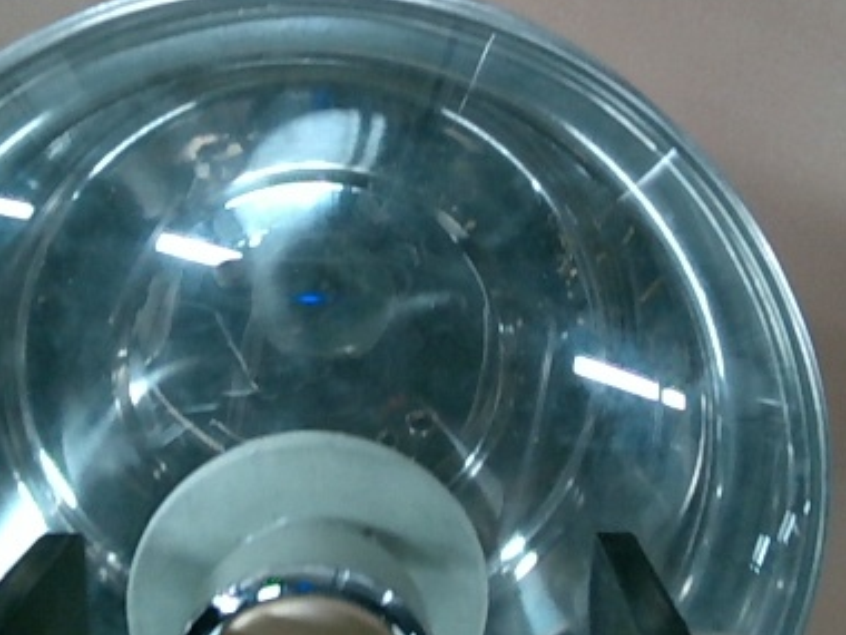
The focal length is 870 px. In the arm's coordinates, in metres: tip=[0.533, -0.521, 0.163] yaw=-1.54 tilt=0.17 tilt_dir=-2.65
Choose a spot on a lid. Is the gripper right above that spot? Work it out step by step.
Lid: pixel (241, 206)
Where the gripper would land: (340, 552)
Error right in the picture ≈ -0.017 m
Error up in the picture ≈ 0.061 m
Picture right, in the arm's axes = (cos(yaw), sin(yaw)) = (cos(-1.54), sin(-1.54)) = (0.031, -1.000)
Picture up, in the arm's axes = (-sin(yaw), cos(yaw)) = (1.000, 0.031)
Move = error right * picture right + error up * picture up = -0.017 * (0.031, -1.000) + 0.061 * (1.000, 0.031) = (0.060, 0.019) m
Goal = tip + move = (0.533, -0.521) + (0.060, 0.019) = (0.593, -0.502) m
Distance to move = sqrt(0.060^2 + 0.019^2) = 0.063 m
Lined up (within 0.02 m)? 0.063 >= 0.02, so no
